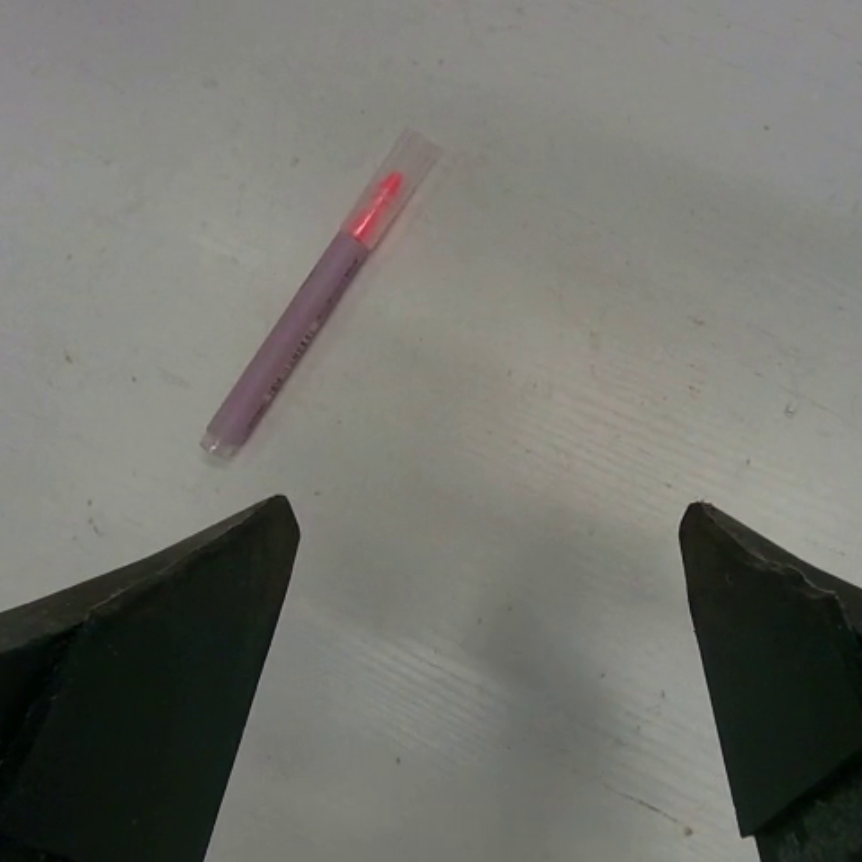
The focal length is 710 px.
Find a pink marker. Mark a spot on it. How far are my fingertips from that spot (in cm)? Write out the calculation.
Where the fingertips would meet: pixel (486, 520), depth: about 14.9 cm
Pink marker: pixel (413, 153), depth: about 23.1 cm
Ahead = object depth - fingertip depth = 23.1 - 14.9 = 8.2 cm
Right of the fingertips: about -2.7 cm
Down from the fingertips: about -11.2 cm
Total distance = sqrt(ahead^2 + right^2 + down^2) = sqrt(8.2^2 + (-2.7)^2 + (-11.2)^2) = 14.1 cm
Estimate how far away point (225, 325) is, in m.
0.23
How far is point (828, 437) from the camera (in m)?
0.22
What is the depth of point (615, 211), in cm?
22.6
